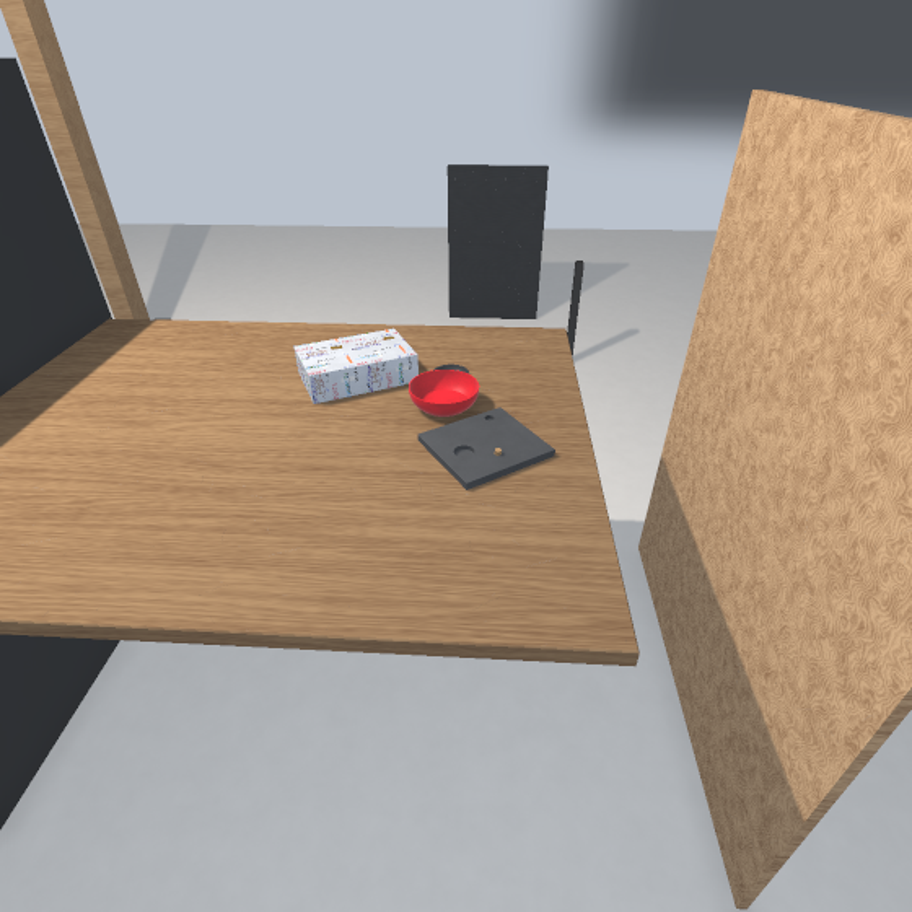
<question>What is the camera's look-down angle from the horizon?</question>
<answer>36 degrees</answer>
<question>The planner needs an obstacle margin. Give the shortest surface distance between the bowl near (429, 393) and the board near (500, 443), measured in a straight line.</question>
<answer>2 cm</answer>
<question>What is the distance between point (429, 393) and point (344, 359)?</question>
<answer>19 cm</answer>
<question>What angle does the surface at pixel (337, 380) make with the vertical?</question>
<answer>1 degree</answer>
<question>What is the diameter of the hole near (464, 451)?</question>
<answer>4 cm</answer>
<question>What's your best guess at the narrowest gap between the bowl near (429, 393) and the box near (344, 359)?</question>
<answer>5 cm</answer>
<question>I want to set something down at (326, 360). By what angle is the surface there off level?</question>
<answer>0 degrees</answer>
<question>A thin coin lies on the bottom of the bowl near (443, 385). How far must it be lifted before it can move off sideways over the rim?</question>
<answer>4 cm</answer>
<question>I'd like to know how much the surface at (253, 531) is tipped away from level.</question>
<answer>0 degrees</answer>
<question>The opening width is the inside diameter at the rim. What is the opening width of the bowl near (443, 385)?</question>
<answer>13 cm</answer>
